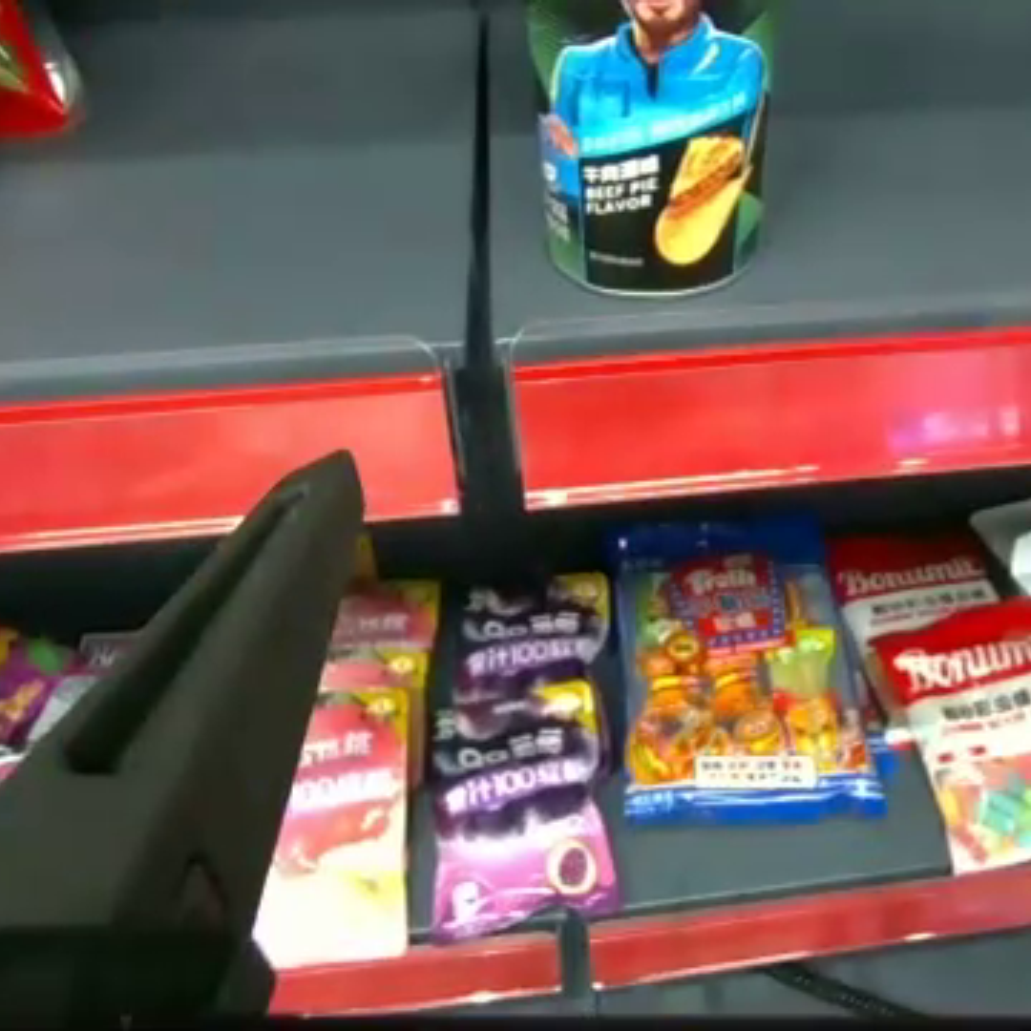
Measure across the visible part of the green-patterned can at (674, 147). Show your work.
Real span ≈ 5.7 cm
Edge pixels: (542, 147), (763, 147)
Span in the image = 763 - 542 = 221 px
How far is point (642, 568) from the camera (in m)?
0.662
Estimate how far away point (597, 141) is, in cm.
23.2
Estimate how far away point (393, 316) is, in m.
0.253
